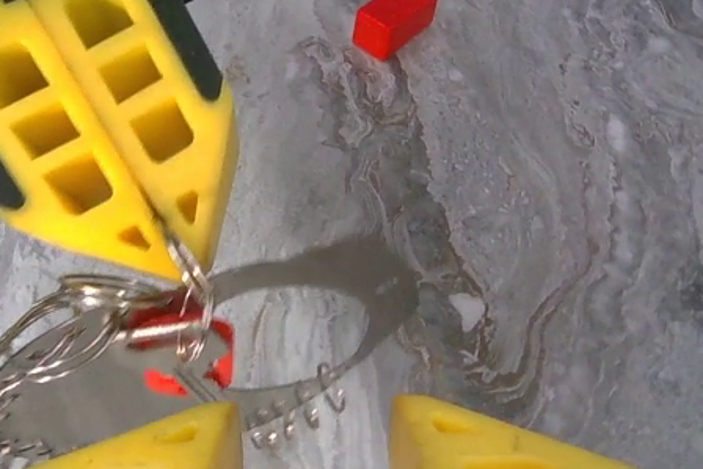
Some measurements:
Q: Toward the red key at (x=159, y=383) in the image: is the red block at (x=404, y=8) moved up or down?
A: down
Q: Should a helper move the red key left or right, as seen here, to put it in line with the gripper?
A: right
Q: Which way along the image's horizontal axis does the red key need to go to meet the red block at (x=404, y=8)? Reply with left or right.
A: right
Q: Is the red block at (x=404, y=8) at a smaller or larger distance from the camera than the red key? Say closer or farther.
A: farther
